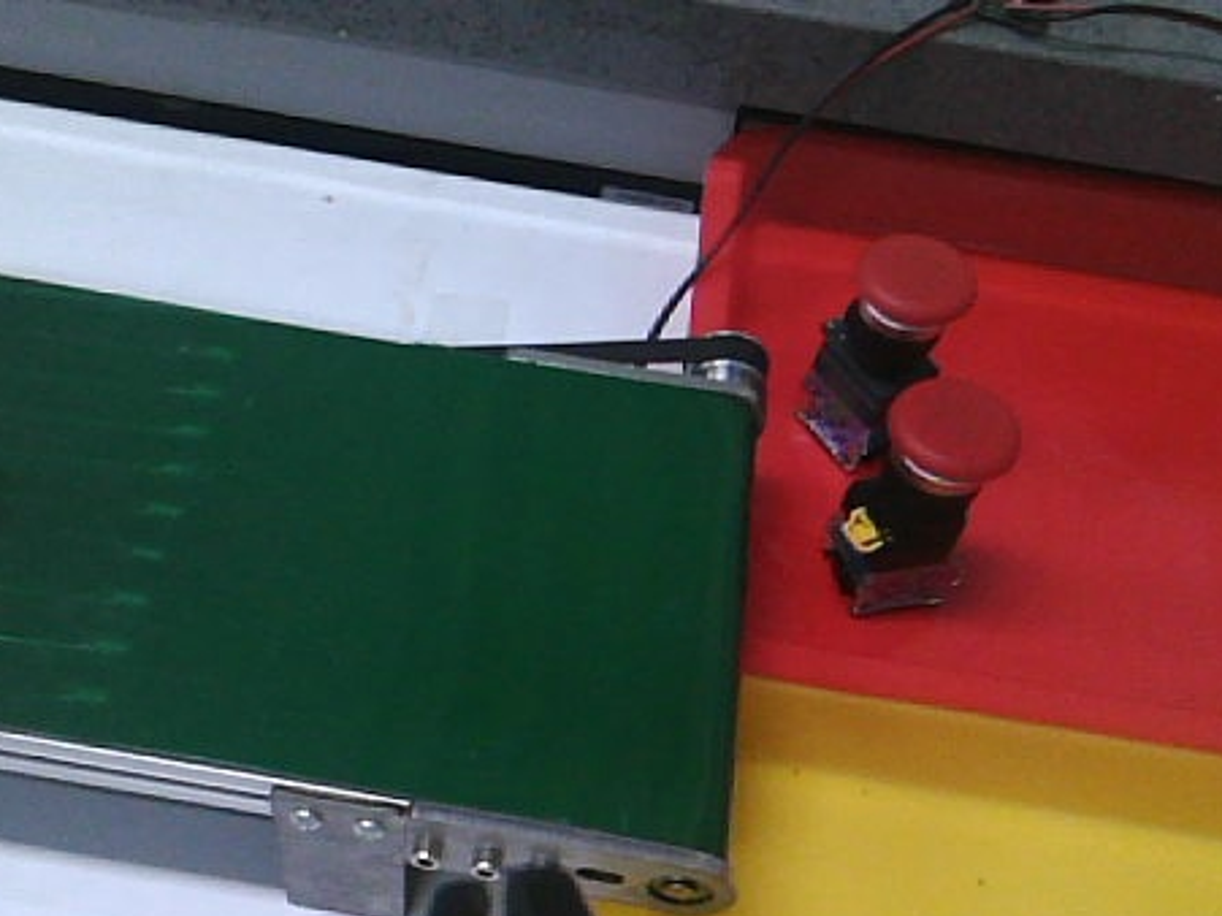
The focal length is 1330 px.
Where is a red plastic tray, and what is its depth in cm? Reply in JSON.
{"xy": [1166, 562], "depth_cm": 46.3}
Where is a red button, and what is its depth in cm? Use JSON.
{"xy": [914, 277], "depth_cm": 42.3}
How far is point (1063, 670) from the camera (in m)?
0.435
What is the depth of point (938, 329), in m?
0.422
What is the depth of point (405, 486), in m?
0.373
